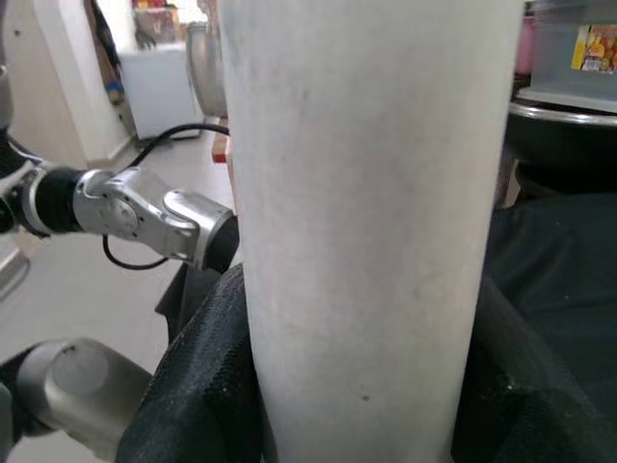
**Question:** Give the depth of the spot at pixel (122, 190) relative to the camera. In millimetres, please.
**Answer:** 300 millimetres.

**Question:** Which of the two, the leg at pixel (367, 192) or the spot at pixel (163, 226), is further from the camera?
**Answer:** The spot at pixel (163, 226).

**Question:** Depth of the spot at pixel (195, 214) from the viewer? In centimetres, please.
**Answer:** 30 centimetres.

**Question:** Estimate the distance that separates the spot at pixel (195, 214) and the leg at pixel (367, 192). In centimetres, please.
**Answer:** 27 centimetres.

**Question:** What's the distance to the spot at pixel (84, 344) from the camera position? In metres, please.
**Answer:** 0.37 metres.

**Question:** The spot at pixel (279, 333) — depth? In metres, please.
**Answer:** 0.06 metres.

